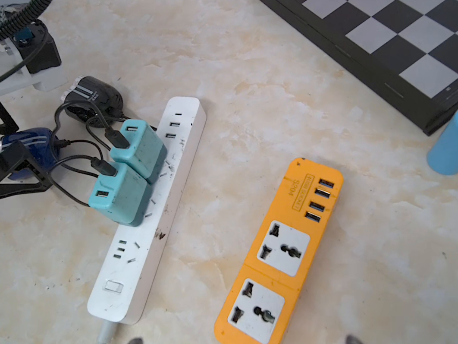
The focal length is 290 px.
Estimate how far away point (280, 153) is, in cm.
30.6
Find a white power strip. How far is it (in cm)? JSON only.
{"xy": [118, 296], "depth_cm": 24.8}
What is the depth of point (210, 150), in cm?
32.4
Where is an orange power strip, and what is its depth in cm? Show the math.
Pixel: (253, 320)
Edge pixels: (250, 249), (307, 272)
Span in pixels = √((307 - 250)² + (272 - 249)²) = 61 px
True span ≈ 4.8 cm
Distance from the camera = focal length · true span / span in pixels = 290 · 4.8 / 61 = 22.8 cm
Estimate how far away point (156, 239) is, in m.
0.27
